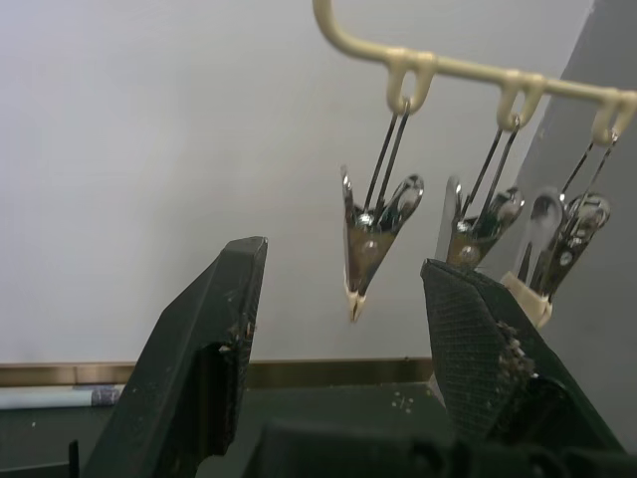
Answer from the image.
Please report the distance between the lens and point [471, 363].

It's 0.075 metres away.

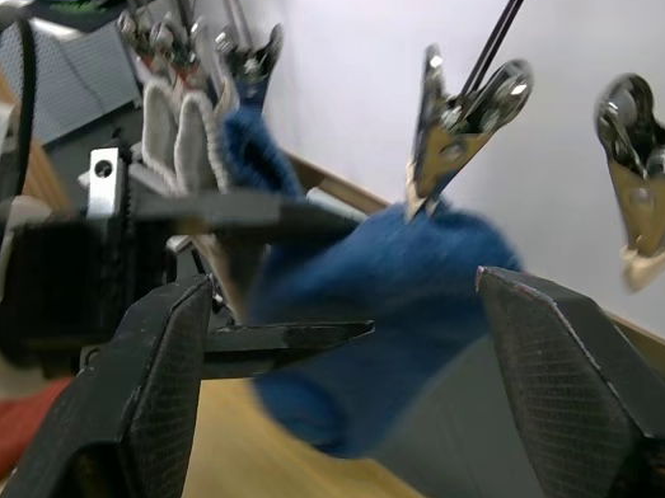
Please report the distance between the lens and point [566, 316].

It's 0.077 metres away.

